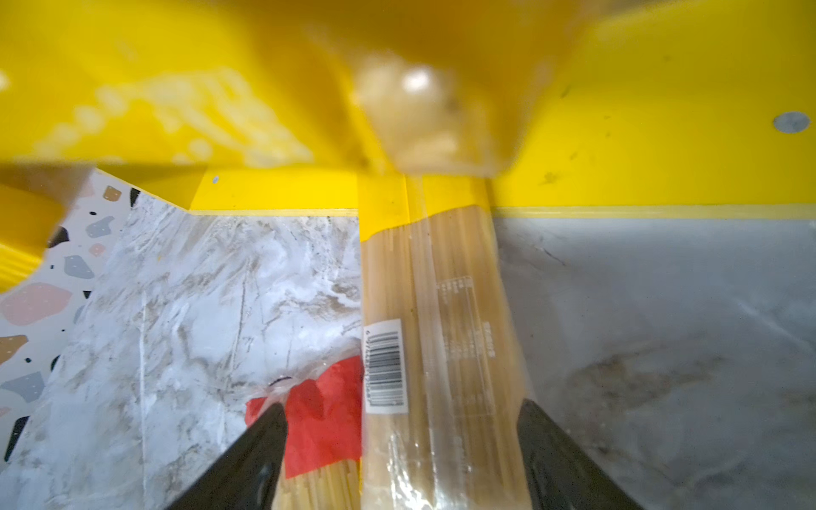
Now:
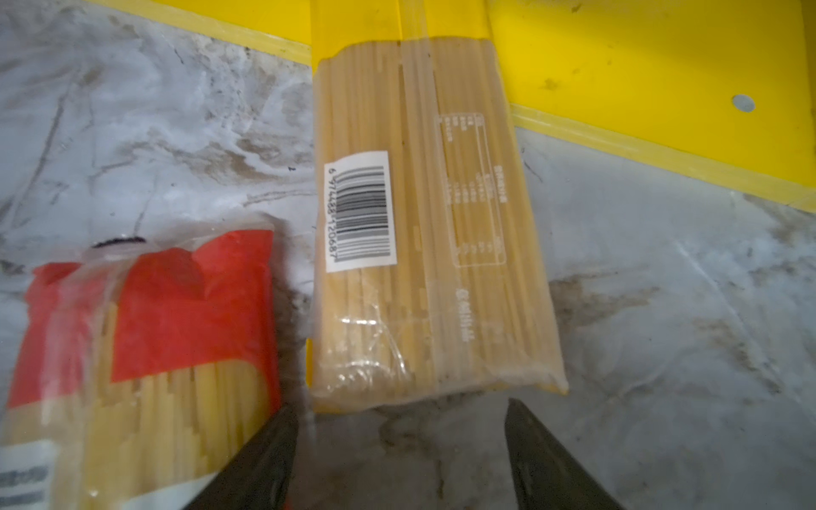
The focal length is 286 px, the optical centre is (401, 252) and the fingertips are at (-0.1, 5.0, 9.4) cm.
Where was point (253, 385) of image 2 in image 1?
[356, 479]
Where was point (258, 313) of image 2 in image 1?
[355, 424]
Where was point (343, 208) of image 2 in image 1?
[373, 364]
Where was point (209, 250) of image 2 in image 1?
[324, 378]
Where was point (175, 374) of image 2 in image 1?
[314, 472]
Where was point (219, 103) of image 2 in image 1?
[318, 262]
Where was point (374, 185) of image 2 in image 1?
[391, 347]
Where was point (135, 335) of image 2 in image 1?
[292, 447]
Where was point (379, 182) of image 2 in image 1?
[394, 345]
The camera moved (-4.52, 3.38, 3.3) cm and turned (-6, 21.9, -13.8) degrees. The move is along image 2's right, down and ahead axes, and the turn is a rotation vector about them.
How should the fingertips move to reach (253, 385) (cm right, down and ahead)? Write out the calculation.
Same point in image 1: (356, 479)
Lens distortion: small, but non-square pixels can throw off triangulation
Depth ≈ 9.3 cm
Right of the camera ≈ -4.8 cm
Down from the camera ≈ 4.1 cm
Offset = (right, down, depth) - fingertips = (-4.8, 4.1, 9.3) - (-0.1, 5.0, 9.4) = (-4.7, -0.9, -0.1) cm
Between the fingers? maybe
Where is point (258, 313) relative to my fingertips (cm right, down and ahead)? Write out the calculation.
Same point in image 1: (355, 424)
Lens distortion: small, but non-square pixels can throw off triangulation
Depth ≈ 10.3 cm
Right of the camera = (x - centre x) · depth / focal length = (258 - 401) · 10.3 / 286 = -5.2 cm
Down from the camera = (y - centre y) · depth / focal length = (313 - 252) · 10.3 / 286 = 2.2 cm
Offset = (right, down, depth) - fingertips = (-5.2, 2.2, 10.3) - (-0.1, 5.0, 9.4) = (-5.1, -2.8, 0.9) cm
Between the fingers? no
